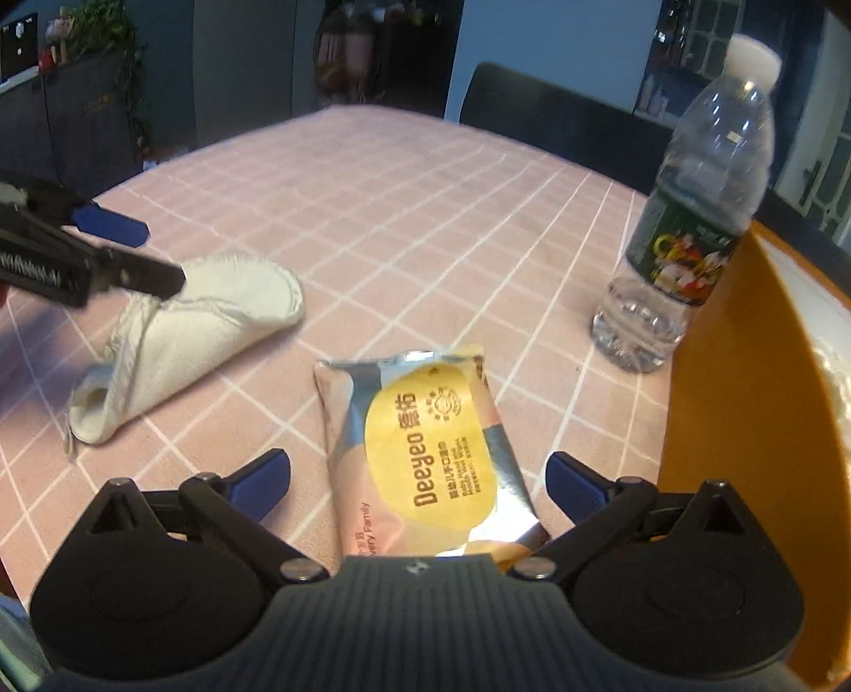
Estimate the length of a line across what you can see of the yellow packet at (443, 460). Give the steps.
Real span ≈ 7.4 cm
Edge pixels: (330, 477), (511, 450)
Span in the image = √((511 − 330)² + (477 − 450)²) = 183 px
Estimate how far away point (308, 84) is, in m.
2.272
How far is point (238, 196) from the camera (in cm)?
34.6
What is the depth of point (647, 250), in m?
0.194
